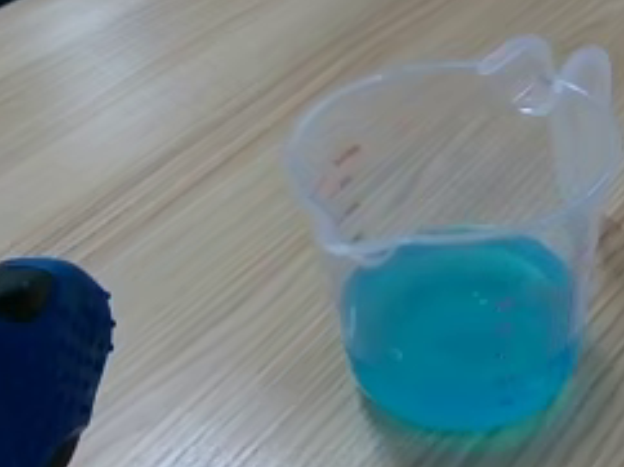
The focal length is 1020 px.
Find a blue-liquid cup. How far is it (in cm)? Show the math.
Pixel: (455, 181)
Endpoints: (436, 66), (522, 420)
Size in the image = sqrt((522 - 436)**2 + (420 - 66)**2) = 364 px
Physical size ~ 11.2 cm
Distance from the camera = focal length * physical size / size in the image = 1020 * 11.2 / 364 = 31.4 cm
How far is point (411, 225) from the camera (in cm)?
34.4
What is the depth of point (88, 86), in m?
0.507
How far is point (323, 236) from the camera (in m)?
0.273
